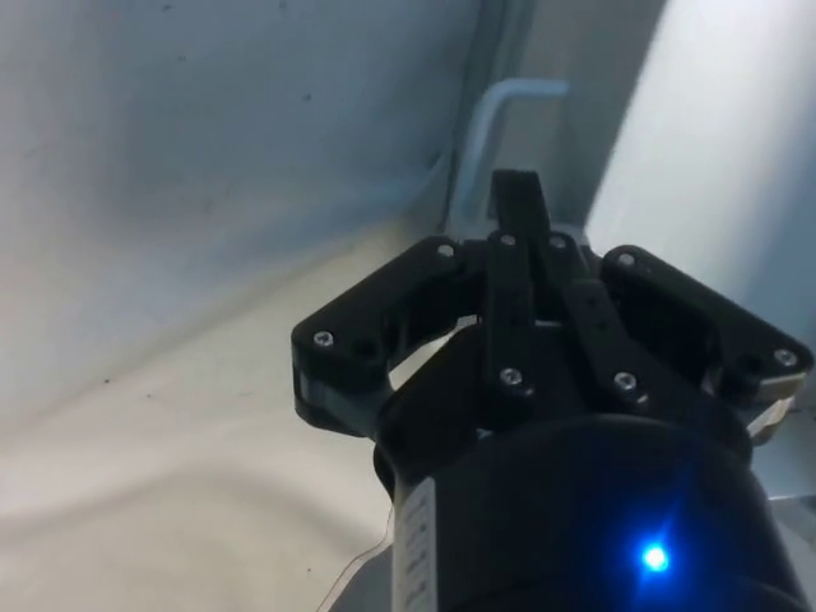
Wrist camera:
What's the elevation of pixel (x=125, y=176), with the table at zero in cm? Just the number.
0.0
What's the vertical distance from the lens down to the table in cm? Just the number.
38.6
